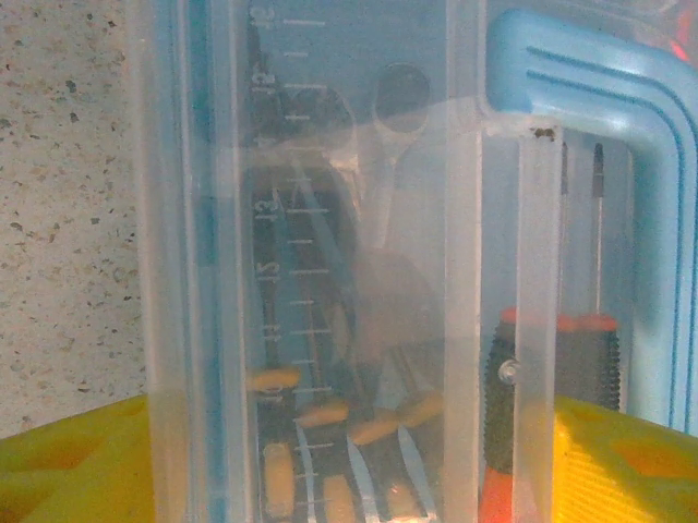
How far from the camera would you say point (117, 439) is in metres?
0.07

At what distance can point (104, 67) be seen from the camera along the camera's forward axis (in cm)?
16.4

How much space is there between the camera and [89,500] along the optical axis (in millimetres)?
61

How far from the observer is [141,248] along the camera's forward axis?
173 millimetres

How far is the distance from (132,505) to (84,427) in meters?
0.02

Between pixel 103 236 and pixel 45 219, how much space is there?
20mm

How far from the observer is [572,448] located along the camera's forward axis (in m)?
0.07

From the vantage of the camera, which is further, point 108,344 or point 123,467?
point 108,344

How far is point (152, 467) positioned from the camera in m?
0.08

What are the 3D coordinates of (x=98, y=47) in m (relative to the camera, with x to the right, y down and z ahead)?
(-0.097, -0.083, 0.163)

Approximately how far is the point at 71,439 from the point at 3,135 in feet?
0.45

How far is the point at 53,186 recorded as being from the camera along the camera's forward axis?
160 millimetres

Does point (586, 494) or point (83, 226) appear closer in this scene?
point (586, 494)

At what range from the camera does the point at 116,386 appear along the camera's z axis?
0.568 ft

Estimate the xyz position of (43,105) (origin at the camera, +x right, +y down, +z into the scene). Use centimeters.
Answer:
(-11.4, -5.8, 15.7)

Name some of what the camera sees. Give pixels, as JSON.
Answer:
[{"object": "case wall", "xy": [326, 272]}]
